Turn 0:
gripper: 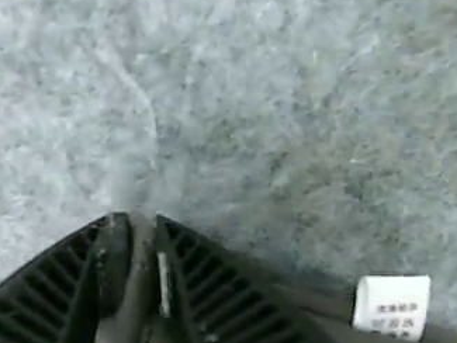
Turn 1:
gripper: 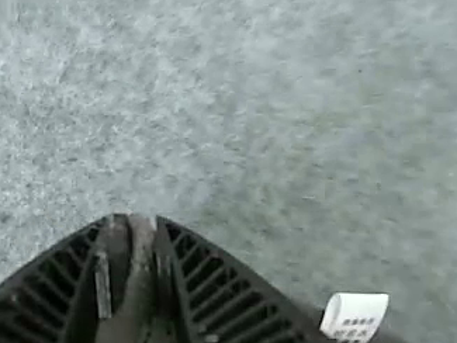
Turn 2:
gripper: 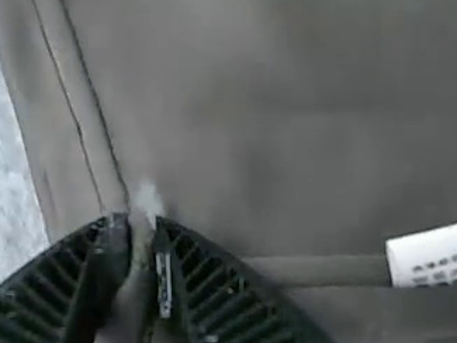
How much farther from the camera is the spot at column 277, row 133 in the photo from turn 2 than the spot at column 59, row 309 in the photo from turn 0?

5 cm

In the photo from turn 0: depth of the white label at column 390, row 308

15 cm

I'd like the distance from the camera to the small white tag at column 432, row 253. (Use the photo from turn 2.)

16 cm

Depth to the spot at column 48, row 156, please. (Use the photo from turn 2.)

15 cm

